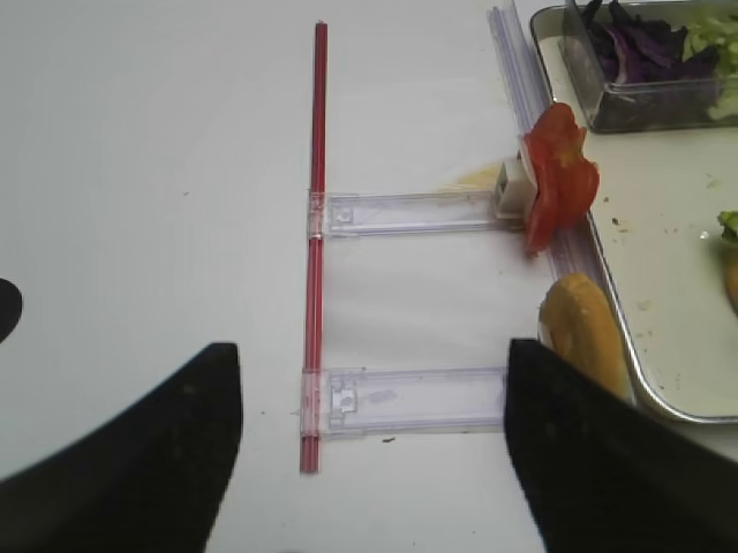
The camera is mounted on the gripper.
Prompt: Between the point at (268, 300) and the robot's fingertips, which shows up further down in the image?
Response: the robot's fingertips

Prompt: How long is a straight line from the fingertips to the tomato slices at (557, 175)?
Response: ~280 millimeters

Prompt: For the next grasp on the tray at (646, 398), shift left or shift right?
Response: right

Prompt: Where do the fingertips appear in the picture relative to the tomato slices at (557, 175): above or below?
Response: below

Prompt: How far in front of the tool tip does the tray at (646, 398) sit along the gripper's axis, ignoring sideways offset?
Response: ~159 millimeters

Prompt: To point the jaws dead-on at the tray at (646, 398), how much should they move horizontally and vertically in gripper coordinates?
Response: 153 millimeters right; 121 millimeters down

